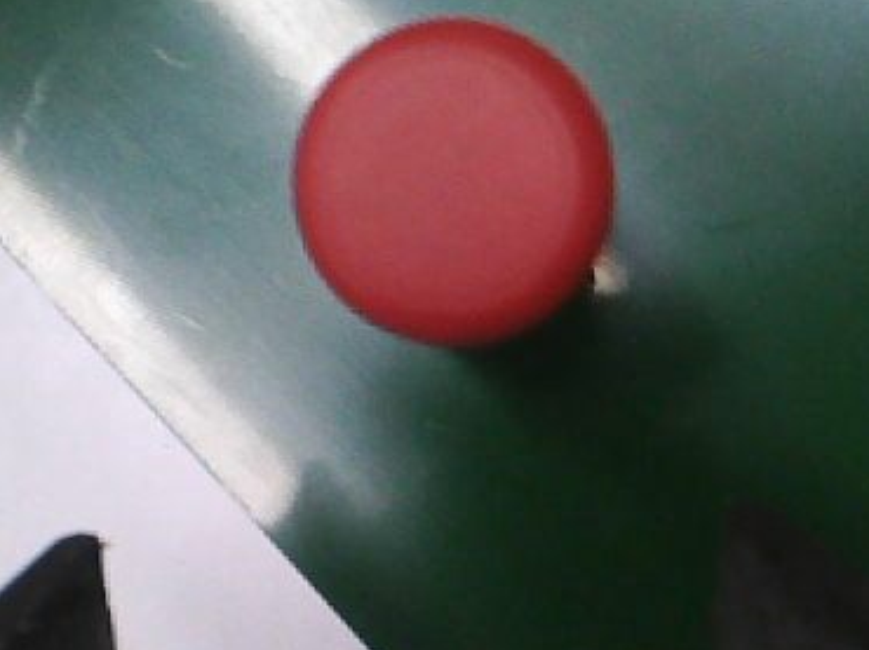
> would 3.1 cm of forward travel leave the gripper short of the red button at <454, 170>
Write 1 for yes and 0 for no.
0
